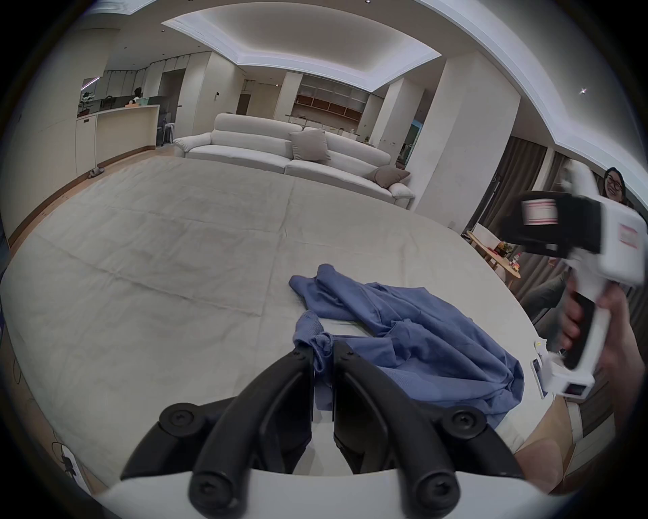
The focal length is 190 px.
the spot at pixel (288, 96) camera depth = 396.4 cm
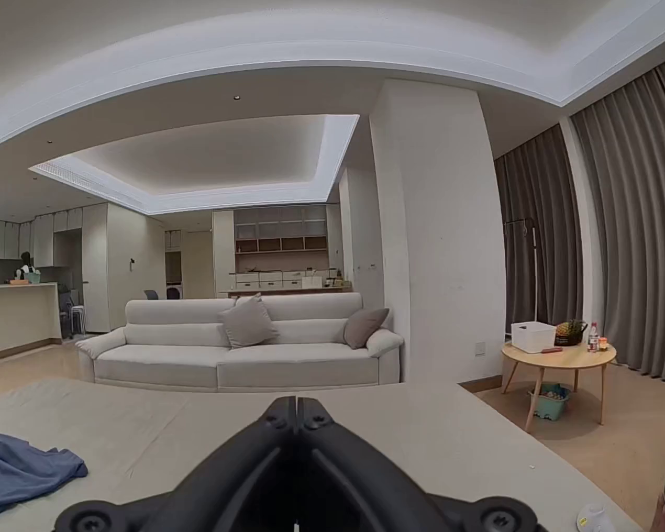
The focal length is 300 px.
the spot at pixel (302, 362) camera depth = 197.7 cm
